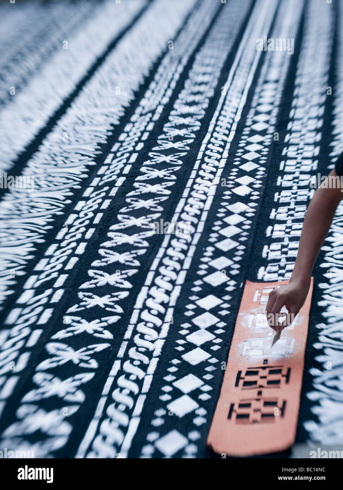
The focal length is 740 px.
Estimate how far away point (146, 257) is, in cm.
222.0
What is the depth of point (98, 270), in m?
2.190
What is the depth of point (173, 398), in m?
1.784
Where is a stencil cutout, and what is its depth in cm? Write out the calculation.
Location: (260, 379)
Edges: (247, 455), (278, 282)
Apparent size = √((278 − 247)² + (455 − 282)²) = 176 px
True size ≈ 42.0 cm
Distance = focal length × true size ÷ apparent size = 740 × 42.0 ÷ 176 = 176.6 cm
